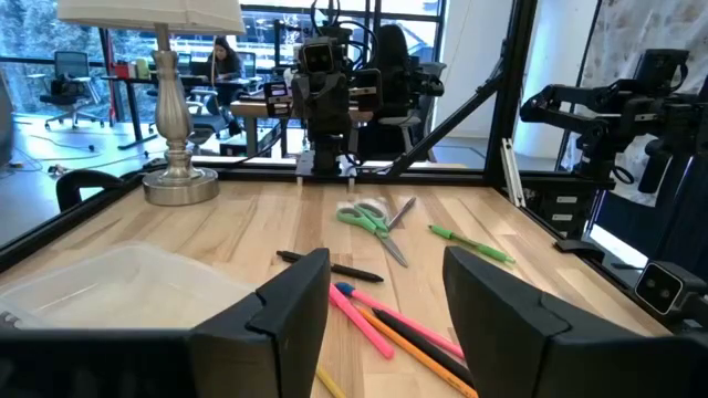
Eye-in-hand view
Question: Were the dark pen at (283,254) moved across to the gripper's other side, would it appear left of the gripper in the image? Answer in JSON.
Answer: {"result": "no"}

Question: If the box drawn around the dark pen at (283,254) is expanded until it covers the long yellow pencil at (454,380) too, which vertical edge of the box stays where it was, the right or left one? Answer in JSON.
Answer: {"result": "left"}

